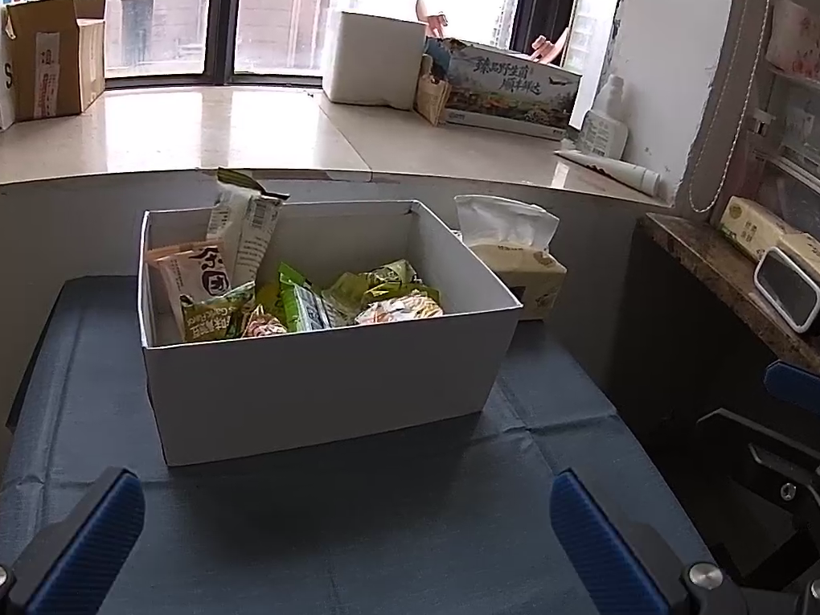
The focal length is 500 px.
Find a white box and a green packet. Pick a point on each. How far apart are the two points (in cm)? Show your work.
White box: pixel (223, 400), depth ~ 32.8 cm
Green packet: pixel (219, 317), depth ~ 35.5 cm
Difference in the image plane ~ 5.9 cm
Depth difference = 35.5 - 32.8 = 2.7 cm
Straight-line distance = sqrt(difference in the image plane**2 + depth difference**2) = sqrt(5.9**2 + 2.7**2) = 6.5 cm
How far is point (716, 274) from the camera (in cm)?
55.3
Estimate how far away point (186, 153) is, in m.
0.547
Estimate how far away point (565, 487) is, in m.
0.103
